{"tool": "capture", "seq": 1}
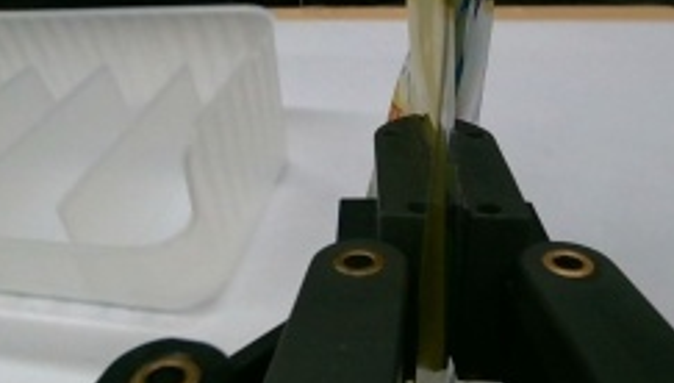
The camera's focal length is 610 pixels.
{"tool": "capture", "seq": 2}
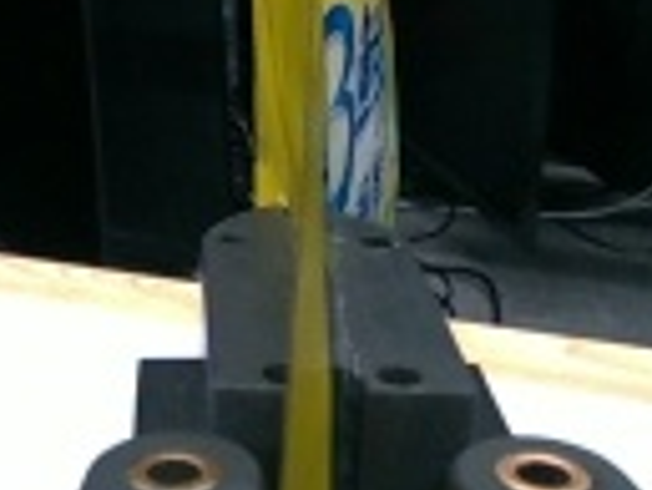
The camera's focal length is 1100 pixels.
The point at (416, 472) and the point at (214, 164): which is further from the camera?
the point at (214, 164)
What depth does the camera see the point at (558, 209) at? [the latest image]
201.4 centimetres
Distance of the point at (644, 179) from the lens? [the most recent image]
193.4 centimetres
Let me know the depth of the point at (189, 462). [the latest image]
7.3 centimetres
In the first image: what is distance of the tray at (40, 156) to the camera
34.6 centimetres
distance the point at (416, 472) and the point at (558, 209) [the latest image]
197.6 centimetres
